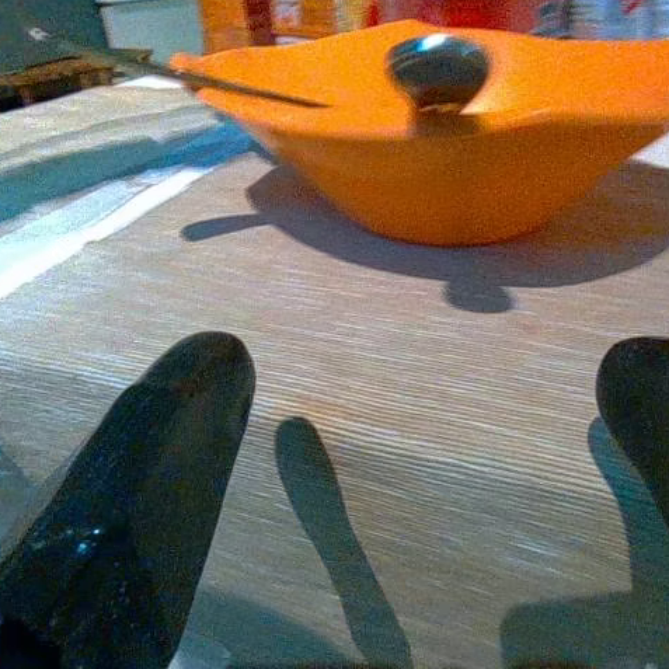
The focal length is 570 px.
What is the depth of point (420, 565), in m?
0.15
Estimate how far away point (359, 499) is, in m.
0.14
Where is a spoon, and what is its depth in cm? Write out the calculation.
Location: (441, 69)
Endpoints: (390, 73), (487, 73)
Apparent size = 487 - 390 = 97 px
True size ~ 1.9 cm
Distance = focal length * true size / apparent size = 570 * 1.9 / 97 = 11.2 cm
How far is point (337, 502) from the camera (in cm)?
14.1
